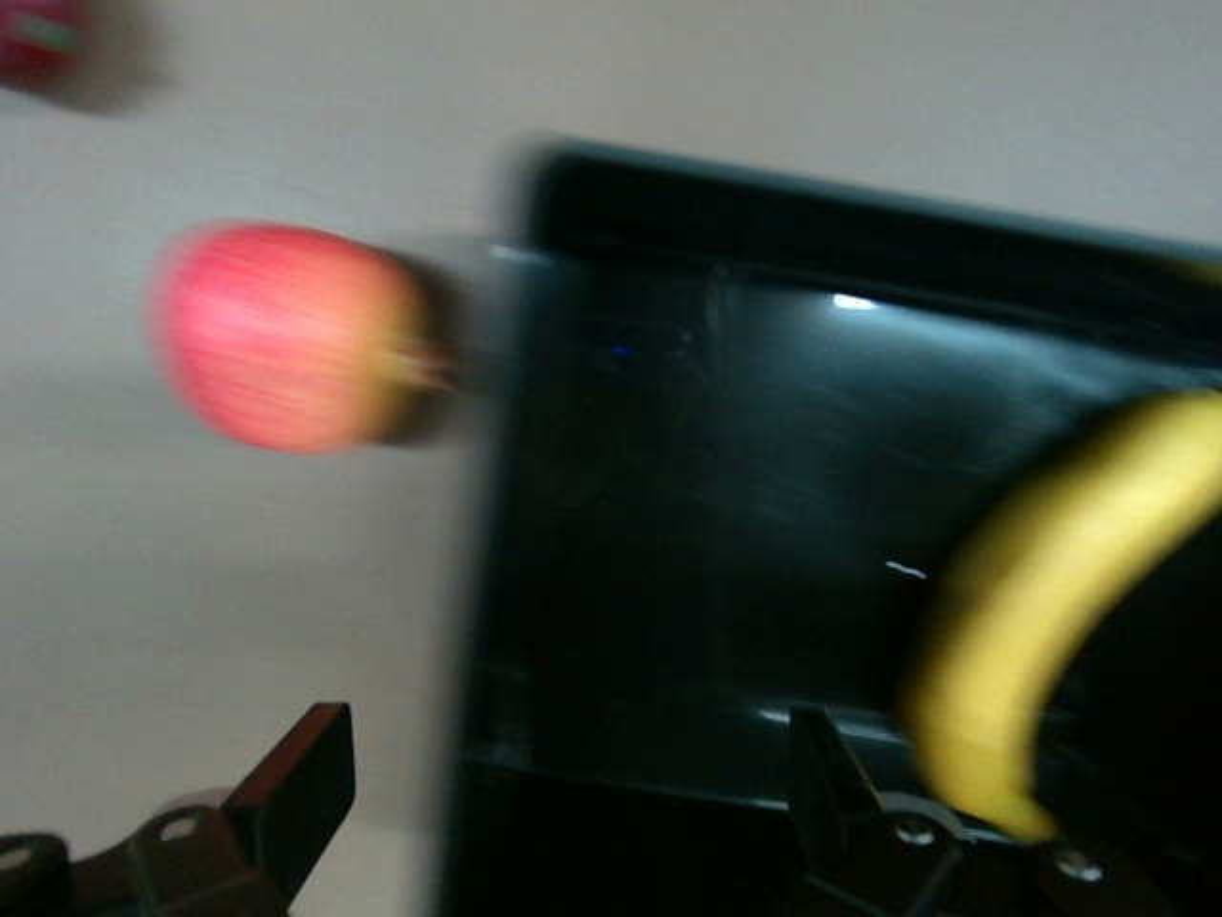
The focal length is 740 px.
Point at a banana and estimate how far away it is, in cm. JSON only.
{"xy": [1079, 533], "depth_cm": 25.5}
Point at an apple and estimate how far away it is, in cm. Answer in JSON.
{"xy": [291, 329], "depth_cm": 21.5}
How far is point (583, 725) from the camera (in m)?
0.311
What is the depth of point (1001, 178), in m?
0.269
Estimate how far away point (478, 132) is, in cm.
26.9
